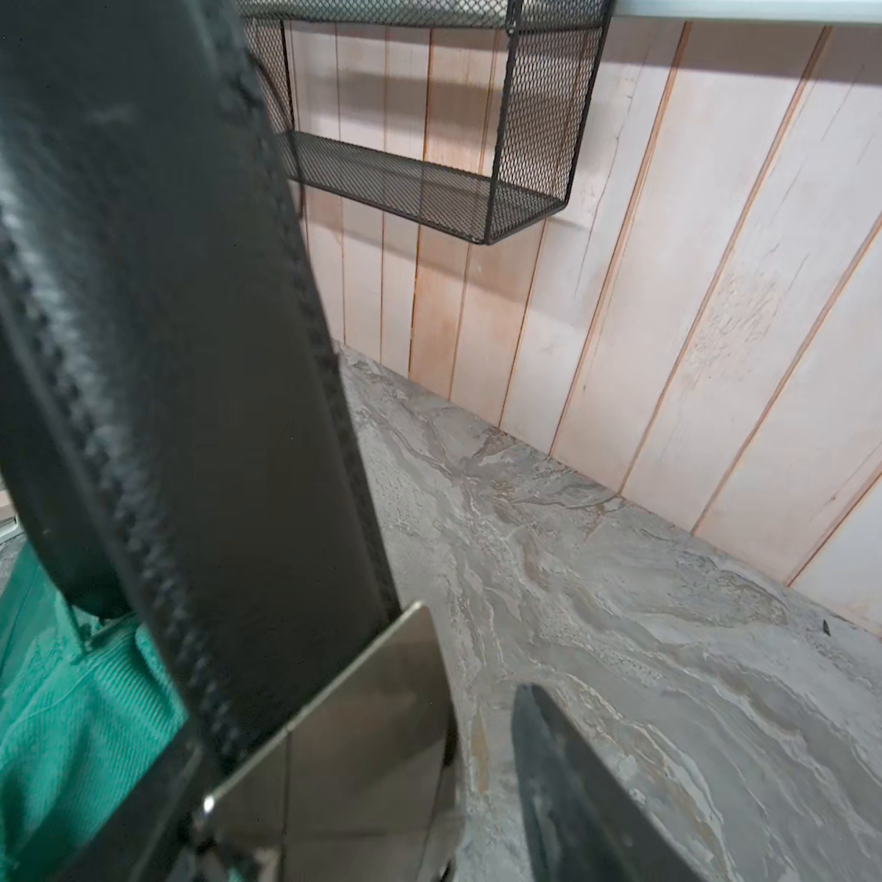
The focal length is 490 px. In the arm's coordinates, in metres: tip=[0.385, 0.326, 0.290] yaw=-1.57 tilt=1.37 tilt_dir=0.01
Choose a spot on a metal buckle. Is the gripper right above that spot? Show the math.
Metal buckle: at (273, 834)
Where the gripper would land: below the picture
Gap right in the picture ≈ -0.014 m
Gap up in the picture ≈ -0.023 m, ignoring height (the point only appears above the landing spot because of the viewpoint)
Picture right, in the arm's axes = (cos(yaw), sin(yaw)) = (cos(-1.57), sin(-1.57)) = (0.001, -1.000)
Picture up, in the arm's axes = (-sin(yaw), cos(yaw)) = (1.000, 0.001)
Move = gap right × picture right + gap up × picture up = -0.014 × (0.001, -1.000) + (-0.023) × (1.000, 0.001) = (-0.023, 0.014) m
Target = tip + move = (0.385, 0.326) + (-0.023, 0.014) = (0.362, 0.340) m
Length of the move = √((-0.023)² + 0.014²) = 0.027 m
Lined up (within 0.02 m)? 0.027 ≥ 0.02, so no
